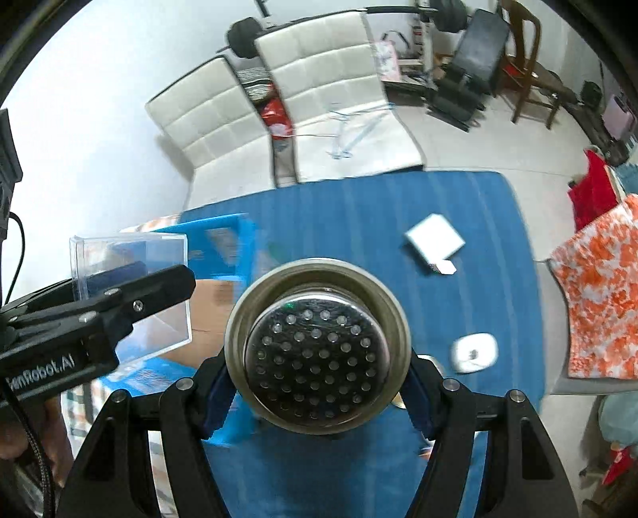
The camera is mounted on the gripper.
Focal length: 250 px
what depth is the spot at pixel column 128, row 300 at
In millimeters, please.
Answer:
It's roughly 90mm from the lens.
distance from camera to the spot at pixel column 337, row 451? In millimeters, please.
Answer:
Close to 254mm.
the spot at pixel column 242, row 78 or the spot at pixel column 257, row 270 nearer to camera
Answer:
The spot at pixel column 257, row 270 is nearer.
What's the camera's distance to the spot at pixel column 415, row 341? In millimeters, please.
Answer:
Close to 272mm.
